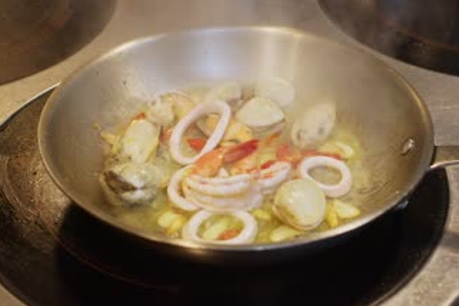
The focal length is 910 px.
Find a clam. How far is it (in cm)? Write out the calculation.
Pixel: (132, 183)
Edge pixels: (102, 186), (165, 179)
Size in pixels = √((165 − 102)² + (186 − 179)²) = 63 px
Actual size ≈ 4.2 cm
Distance from the camera = focal length × actual size / size in pixels = 910 × 4.2 / 63 = 60.7 cm
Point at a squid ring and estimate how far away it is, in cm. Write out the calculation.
Pixel: (235, 240)
Edge pixels: (183, 228), (256, 228)
Size in pixels = 256 − 183 = 73 px
Actual size ≈ 4.8 cm
Distance from the camera = focal length × actual size / size in pixels = 910 × 4.8 / 73 = 59.8 cm
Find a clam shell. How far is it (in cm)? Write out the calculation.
Pixel: (299, 203)
Edge pixels: (276, 192), (323, 216)
Size in pixels = √((323 − 276)² + (216 − 192)²) = 53 px
Actual size ≈ 3.5 cm
Distance from the camera = focal length × actual size / size in pixels = 910 × 3.5 / 53 = 60.1 cm
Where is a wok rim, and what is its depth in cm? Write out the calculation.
Pixel: (255, 246)
Edge pixels: (37, 137), (432, 152)
Size in pixels = √((432 − 37)² + (152 − 137)²) = 395 px
Actual size ≈ 24.6 cm
Distance from the camera = focal length × actual size / size in pixels = 910 × 24.6 / 395 = 56.7 cm
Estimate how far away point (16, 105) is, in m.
0.733
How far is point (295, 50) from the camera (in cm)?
73.1
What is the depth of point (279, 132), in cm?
70.4
